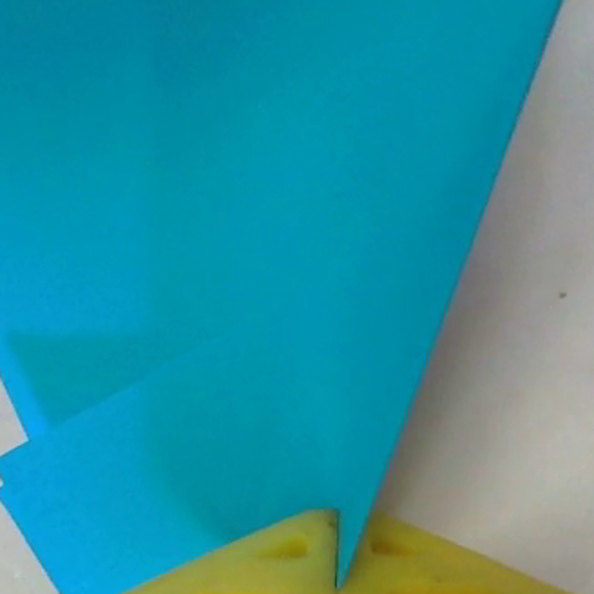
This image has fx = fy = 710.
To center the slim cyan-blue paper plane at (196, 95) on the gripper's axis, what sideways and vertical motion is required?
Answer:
19 millimetres to the left / 54 millimetres up
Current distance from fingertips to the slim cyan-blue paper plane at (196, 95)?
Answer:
Approximately 62 millimetres
